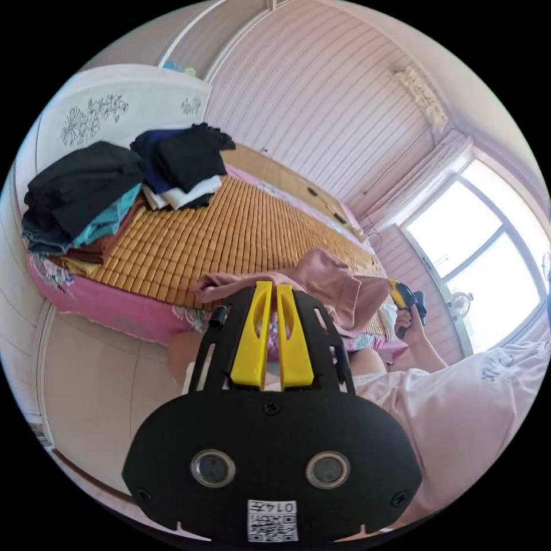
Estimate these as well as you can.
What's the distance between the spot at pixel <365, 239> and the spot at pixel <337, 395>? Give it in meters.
That's roughly 2.202 m.
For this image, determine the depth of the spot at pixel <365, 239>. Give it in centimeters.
Around 185.8 cm.
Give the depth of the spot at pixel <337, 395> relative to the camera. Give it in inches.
Roughly 2.0 in from the viewpoint.
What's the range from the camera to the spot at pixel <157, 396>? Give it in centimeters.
Close to 59.7 cm.
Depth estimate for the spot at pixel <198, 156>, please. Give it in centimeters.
That's 52.0 cm.
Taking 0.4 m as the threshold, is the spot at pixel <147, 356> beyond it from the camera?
yes
